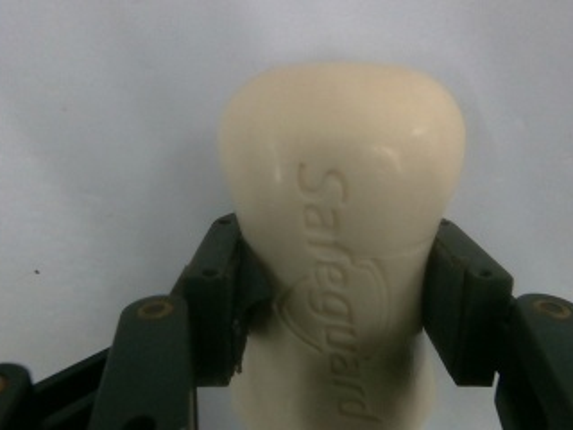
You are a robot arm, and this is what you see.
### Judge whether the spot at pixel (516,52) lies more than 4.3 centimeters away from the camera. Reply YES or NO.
YES

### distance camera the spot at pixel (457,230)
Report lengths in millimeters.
About 100 millimeters

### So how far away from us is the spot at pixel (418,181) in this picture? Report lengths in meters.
About 0.072 meters

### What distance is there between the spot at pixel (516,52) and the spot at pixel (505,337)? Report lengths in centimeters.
About 7.2 centimeters

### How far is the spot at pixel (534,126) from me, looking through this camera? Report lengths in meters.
About 0.102 meters

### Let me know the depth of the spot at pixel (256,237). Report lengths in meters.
About 0.081 meters

